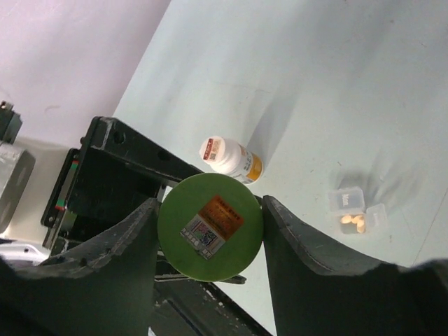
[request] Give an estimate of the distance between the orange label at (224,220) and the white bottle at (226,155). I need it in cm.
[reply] 26.9 centimetres
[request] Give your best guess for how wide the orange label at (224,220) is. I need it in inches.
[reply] 0.7 inches
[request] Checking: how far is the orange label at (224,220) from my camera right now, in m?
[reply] 0.127 metres
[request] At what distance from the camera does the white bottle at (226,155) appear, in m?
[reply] 0.392 metres
